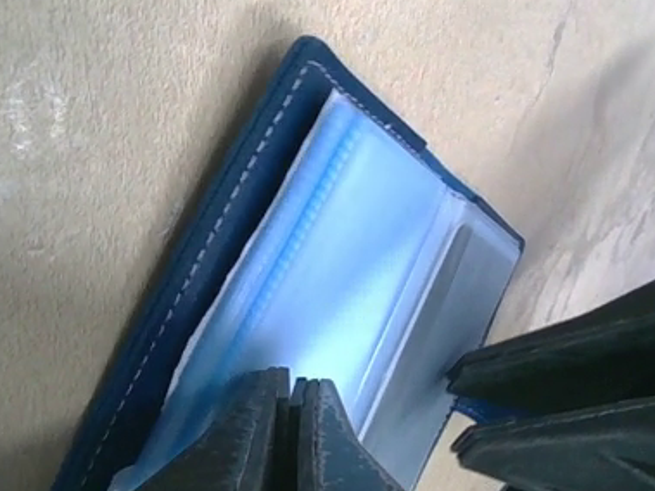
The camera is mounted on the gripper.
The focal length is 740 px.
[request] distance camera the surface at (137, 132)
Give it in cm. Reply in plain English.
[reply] 11.4 centimeters, roughly.
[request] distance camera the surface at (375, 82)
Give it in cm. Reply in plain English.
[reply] 15.9 centimeters, roughly.
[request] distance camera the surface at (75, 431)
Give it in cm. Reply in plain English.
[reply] 12.5 centimeters, roughly.
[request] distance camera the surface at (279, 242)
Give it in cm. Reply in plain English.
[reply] 13.7 centimeters, roughly.
